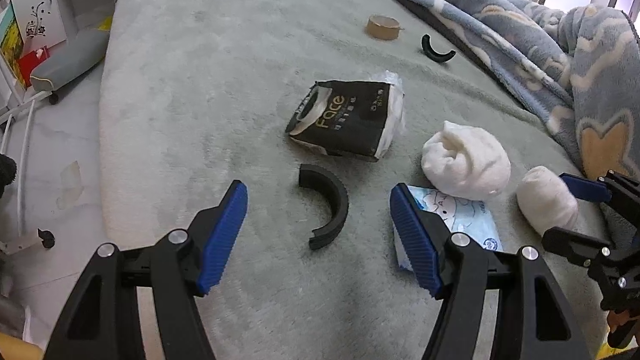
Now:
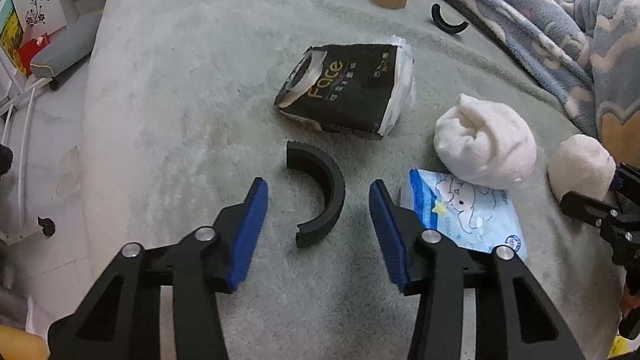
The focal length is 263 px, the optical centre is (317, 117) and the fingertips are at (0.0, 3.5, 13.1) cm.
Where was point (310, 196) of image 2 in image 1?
[319, 209]
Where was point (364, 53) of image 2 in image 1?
[362, 88]
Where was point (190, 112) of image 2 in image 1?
[210, 137]
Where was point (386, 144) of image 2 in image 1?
[381, 165]
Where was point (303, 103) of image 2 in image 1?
[311, 131]
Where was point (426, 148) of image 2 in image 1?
[414, 168]
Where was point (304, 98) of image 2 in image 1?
[312, 128]
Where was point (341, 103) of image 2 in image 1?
[343, 132]
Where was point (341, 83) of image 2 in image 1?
[343, 115]
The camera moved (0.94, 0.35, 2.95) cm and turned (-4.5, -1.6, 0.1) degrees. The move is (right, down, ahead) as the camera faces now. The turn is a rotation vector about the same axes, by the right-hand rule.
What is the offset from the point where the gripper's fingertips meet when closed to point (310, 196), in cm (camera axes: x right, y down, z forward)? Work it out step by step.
Match in image 1: (319, 209)
Lens distortion: small
With the camera's turn undone = (319, 209) rotated by (4.5, 1.6, -0.1) degrees = (326, 186)
Parallax in x = 326 − 310 = 16 px
Pixels from centre = 326 − 317 = 9 px
Depth = (focal length × move right − pixels from centre × move ahead) / parallax = (263 × 0.94 − 9 × 2.95) / 16 = (247.22 − 26.55) / 16 = 220.67 / 16 = 13.8 cm
Right of the camera = (x − centre x) × depth / focal length = (310 − 317) × 13.8 / 263 = -0.4 cm
Down from the camera = (y − centre y) × depth / focal length = (196 − 117) × 13.8 / 263 = 4.1 cm
From the fingertips = (right, down, depth) − fingertips = (-0.4, 4.1, 13.8) − (0.0, 3.5, 13.1) = (-0.4, 0.6, 0.7) cm
If I closed now, would that point be between the fingertips? maybe
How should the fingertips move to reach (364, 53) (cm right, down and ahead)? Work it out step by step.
Match in image 1: (362, 88)
Lens distortion: too large to triangulate
Estimated depth ≈ 14.4 cm
Right of the camera ≈ 2.7 cm
Down from the camera ≈ -3.7 cm
From the fingertips = (right, down, depth) − fingertips = (2.7, -3.7, 14.4) − (0.0, 3.5, 13.1) = (2.7, -7.2, 1.3) cm
If I closed now, would that point be between the fingertips? no
